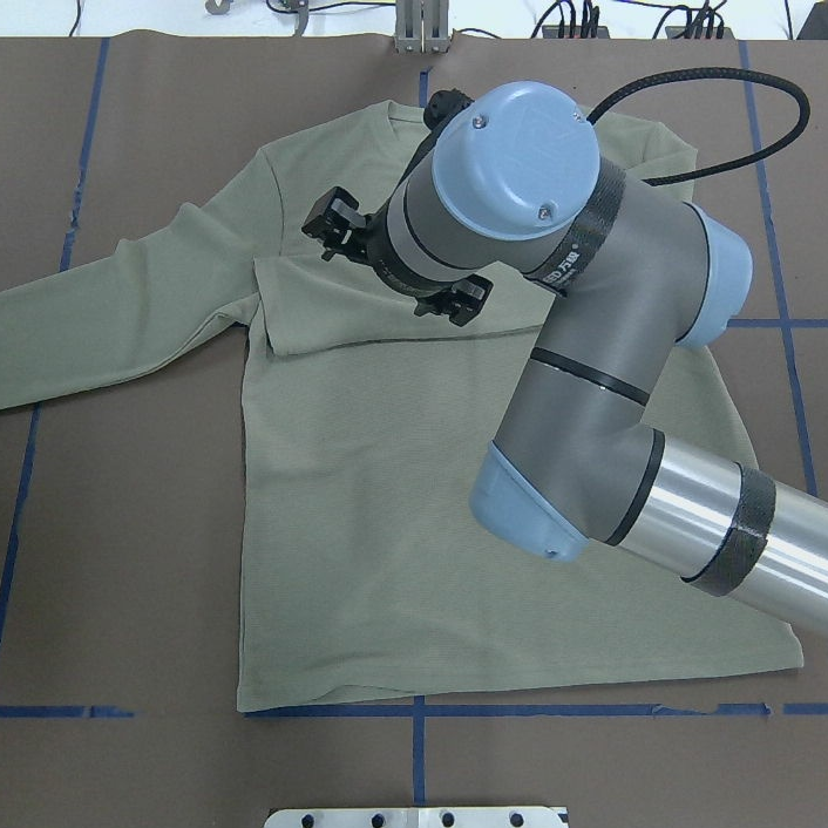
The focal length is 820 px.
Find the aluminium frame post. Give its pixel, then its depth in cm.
(420, 26), 98.7 cm
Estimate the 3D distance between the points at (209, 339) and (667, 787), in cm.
63.4
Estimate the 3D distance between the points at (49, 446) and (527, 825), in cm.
59.4
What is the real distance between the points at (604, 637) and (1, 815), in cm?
56.4
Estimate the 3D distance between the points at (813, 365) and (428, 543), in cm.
46.1
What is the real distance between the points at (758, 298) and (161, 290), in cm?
65.9
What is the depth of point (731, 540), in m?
0.456
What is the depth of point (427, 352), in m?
0.884
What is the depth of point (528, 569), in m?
0.803
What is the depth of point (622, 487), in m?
0.458
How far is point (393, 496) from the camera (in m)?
0.829
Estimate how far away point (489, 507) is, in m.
0.473
